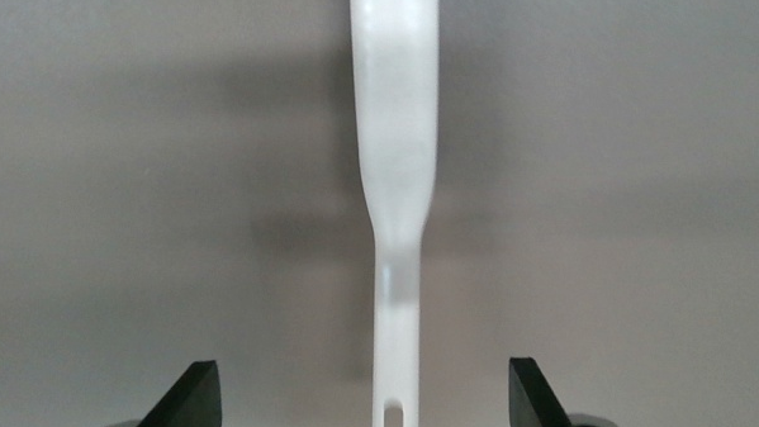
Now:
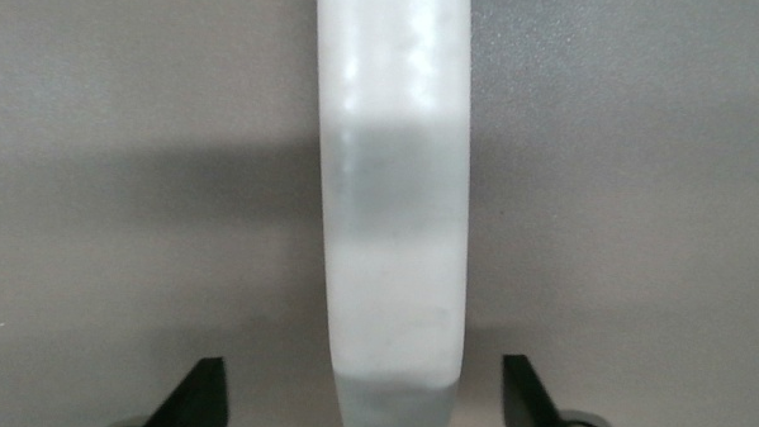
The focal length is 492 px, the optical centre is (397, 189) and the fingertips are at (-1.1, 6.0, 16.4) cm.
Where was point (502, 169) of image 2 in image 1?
[468, 65]
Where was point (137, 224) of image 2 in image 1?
[213, 116]
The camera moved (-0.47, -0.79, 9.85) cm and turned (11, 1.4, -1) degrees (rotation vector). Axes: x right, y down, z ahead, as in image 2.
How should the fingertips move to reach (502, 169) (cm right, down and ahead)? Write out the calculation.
Match in image 1: (468, 65)
Lens distortion: small
With the camera's turn undone = (468, 65) rotated by (-11, -1.4, 1) degrees = (455, 163)
Disparity in x = 455 - 502 = -47 px
Pixels from centre = 455 - 397 = 58 px
Depth = (focal length · move right - pixels from centre · move ahead) / disparity = (492 · (-0.47) - 58 · 9.85) / (-47) = (-231.24 - 571.3) / (-47) = -802.54 / (-47) = 17.1 cm
Right of the camera = (x - centre x) · depth / focal length = (502 - 397) · 17.1 / 492 = 3.6 cm
Down from the camera = (y - centre y) · depth / focal length = (169 - 189) · 17.1 / 492 = -0.7 cm
From the fingertips = (right, down, depth) - fingertips = (3.6, -0.7, 17.1) - (-1.1, 6.0, 16.4) = (4.7, -6.7, 0.7) cm
Between the fingers? no
